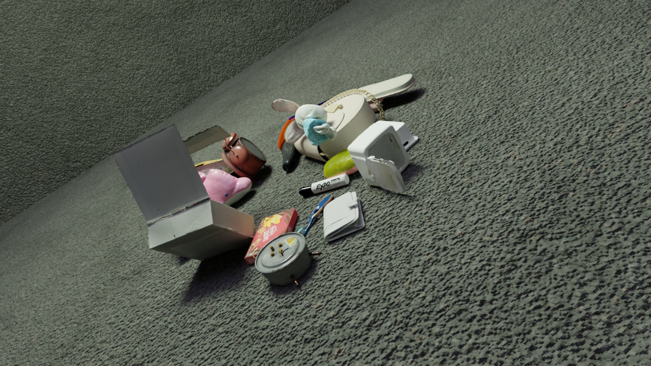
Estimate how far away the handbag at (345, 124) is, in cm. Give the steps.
Edges: (302, 154), (366, 96)
Physical span ≈ 22.8 cm
Apparent span = √((366 - 302)² + (154 - 96)²) = 86 px
Focal length ≈ 470 px
Depth = focal length × physical span / apparent span = 470 × 22.8 / 86 = 124.6 cm
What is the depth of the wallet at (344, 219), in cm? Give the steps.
Edges: (323, 225), (362, 209)
Physical span ≈ 8.2 cm
Apparent span = √((362 - 323)² + (225 - 209)²) = 42 px
Depth = focal length × physical span / apparent span = 470 × 8.2 / 42 = 91.8 cm
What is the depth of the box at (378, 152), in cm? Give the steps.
Edges: (369, 126), (403, 193)
Physical span ≈ 14.7 cm
Apparent span = √((403 - 369)² + (193 - 126)²) = 75 px
Depth = focal length × physical span / apparent span = 470 × 14.7 / 75 = 92.1 cm
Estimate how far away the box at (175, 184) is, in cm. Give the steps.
Edges: (164, 128), (215, 255)
Physical span ≈ 28.0 cm
Apparent span = √((215 - 164)² + (255 - 128)²) = 137 px
Depth = focal length × physical span / apparent span = 470 × 28.0 / 137 = 96.1 cm
